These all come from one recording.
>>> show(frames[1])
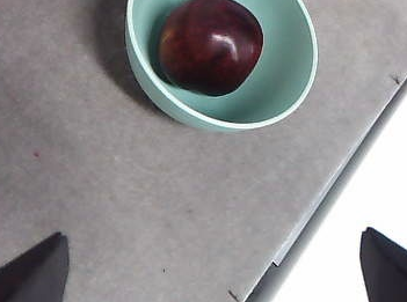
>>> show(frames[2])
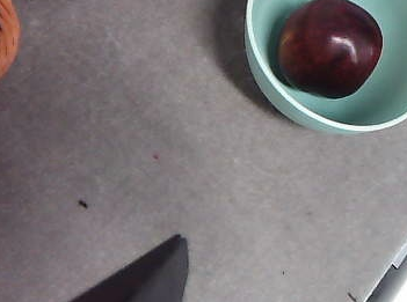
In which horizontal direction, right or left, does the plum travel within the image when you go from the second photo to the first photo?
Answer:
left
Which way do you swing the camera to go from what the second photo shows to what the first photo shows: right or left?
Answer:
right
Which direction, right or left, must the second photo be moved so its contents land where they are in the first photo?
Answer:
left
